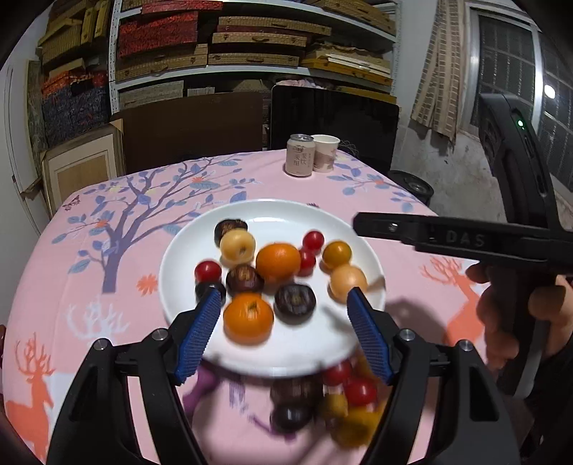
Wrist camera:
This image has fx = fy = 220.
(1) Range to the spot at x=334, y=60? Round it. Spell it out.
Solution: One hundred two centimetres
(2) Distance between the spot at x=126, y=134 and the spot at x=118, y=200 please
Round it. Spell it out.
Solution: Eighty-eight centimetres
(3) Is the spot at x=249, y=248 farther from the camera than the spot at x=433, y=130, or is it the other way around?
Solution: The spot at x=433, y=130
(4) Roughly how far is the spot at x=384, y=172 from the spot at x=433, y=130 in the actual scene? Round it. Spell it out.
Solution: Fifty-five centimetres
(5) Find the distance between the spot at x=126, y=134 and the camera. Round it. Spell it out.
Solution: Ninety centimetres
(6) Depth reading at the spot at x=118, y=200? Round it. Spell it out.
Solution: Thirty-seven centimetres
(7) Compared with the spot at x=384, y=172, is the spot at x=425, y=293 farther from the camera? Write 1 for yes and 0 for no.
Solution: 0
